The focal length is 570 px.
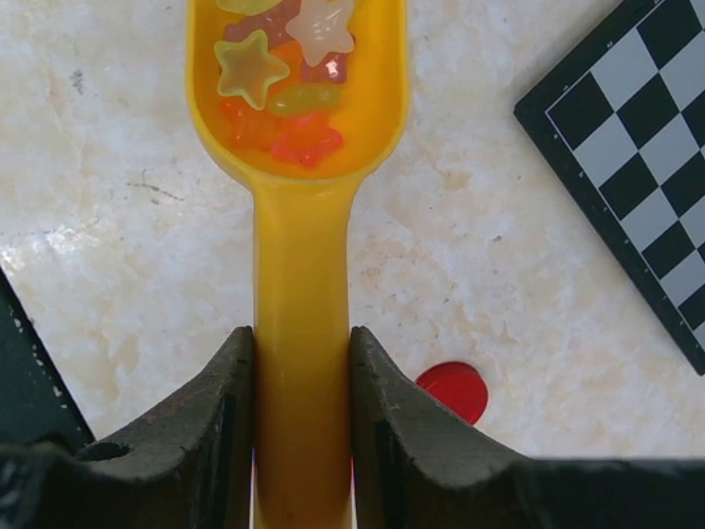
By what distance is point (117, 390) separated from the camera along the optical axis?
36.2 centimetres

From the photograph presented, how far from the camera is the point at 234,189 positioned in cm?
33.2

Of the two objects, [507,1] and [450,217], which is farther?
[450,217]

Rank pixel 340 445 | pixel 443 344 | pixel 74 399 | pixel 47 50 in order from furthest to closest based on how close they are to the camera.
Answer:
pixel 443 344
pixel 74 399
pixel 47 50
pixel 340 445

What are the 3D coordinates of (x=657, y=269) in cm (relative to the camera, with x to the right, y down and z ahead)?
(22.6, 0.4, 43.3)

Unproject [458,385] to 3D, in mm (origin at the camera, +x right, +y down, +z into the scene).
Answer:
(79, 91, 433)

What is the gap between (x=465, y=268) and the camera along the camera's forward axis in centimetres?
40.6

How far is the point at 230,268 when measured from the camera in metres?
0.35

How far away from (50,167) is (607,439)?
50.8 cm

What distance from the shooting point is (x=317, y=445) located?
125mm

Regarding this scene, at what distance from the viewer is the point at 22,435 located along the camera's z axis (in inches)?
13.87

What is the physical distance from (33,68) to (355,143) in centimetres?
22.2

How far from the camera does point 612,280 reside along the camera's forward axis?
0.45m

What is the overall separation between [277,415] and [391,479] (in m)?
0.06

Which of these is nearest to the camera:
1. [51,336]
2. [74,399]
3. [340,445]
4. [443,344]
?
[340,445]

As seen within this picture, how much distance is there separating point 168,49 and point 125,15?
2.6 centimetres

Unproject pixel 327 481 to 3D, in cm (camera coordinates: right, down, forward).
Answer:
(-0.6, 4.7, 12.5)

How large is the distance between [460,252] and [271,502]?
0.30m

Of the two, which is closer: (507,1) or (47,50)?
(47,50)

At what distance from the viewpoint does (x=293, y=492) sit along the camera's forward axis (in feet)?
0.40

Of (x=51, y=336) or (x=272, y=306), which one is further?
(x=51, y=336)

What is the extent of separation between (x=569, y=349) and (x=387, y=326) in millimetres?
166

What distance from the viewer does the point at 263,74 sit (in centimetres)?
13.4
